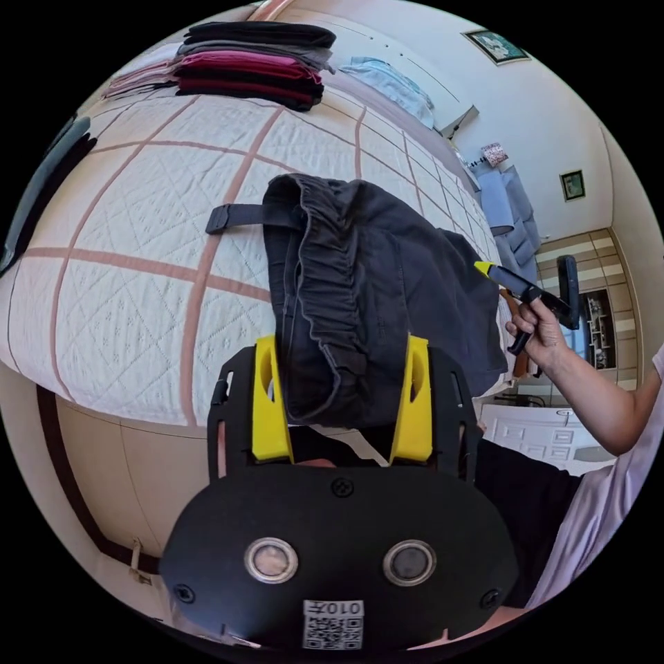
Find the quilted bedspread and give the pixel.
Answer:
(137, 277)

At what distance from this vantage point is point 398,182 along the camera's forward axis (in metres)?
0.302

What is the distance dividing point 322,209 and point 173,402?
0.645ft

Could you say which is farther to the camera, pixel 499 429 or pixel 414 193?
pixel 499 429

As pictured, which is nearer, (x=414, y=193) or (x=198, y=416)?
(x=198, y=416)

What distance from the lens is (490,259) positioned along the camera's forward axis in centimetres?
56.2

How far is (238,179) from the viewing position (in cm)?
14.7

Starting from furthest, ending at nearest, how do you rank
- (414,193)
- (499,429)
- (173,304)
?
1. (499,429)
2. (414,193)
3. (173,304)

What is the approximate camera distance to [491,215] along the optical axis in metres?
1.137

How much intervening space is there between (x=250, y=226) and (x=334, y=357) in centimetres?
14.3

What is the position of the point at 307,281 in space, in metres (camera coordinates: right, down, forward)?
(-0.020, -0.040, 0.132)

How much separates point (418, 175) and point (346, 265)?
47.0 centimetres

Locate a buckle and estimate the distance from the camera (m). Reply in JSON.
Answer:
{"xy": [219, 218], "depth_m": 0.127}

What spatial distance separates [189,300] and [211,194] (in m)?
0.111

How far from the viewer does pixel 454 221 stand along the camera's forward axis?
0.426 metres

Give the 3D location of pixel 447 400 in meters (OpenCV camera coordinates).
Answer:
(0.050, 0.027, 0.076)

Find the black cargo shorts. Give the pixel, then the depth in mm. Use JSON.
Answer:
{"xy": [373, 290], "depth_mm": 175}

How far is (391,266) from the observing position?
0.627 ft

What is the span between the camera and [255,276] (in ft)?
0.509

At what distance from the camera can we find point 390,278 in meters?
0.189
